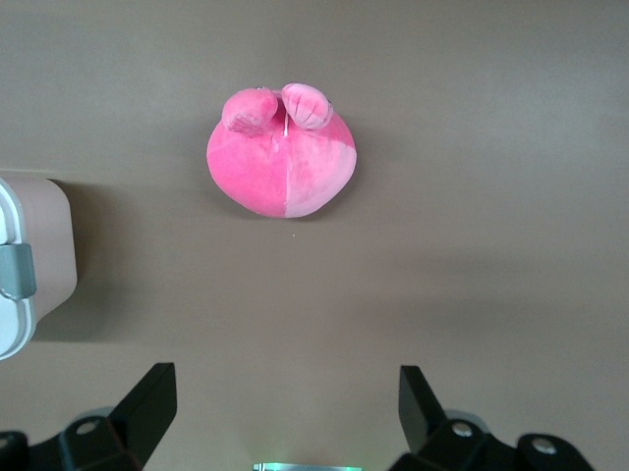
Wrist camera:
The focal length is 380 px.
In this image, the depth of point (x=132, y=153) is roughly 55 centimeters.
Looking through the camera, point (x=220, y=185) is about 49 centimeters away.
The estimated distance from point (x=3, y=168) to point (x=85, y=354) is 31 centimeters.
